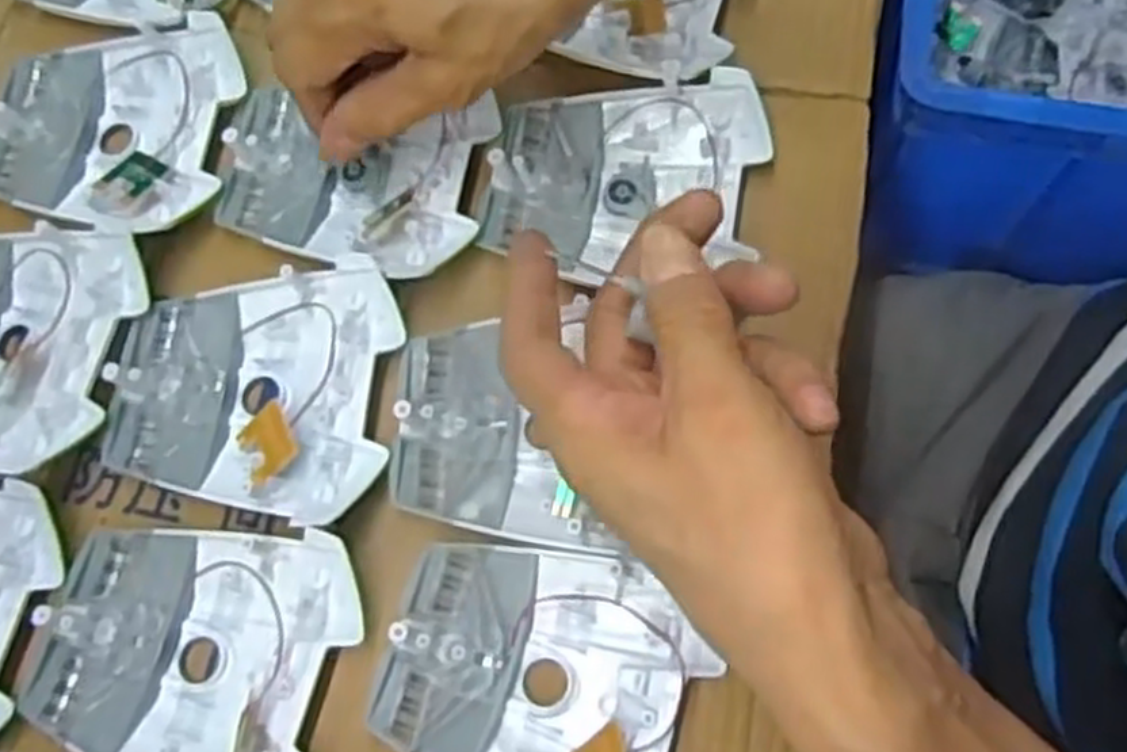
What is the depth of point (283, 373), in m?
0.395
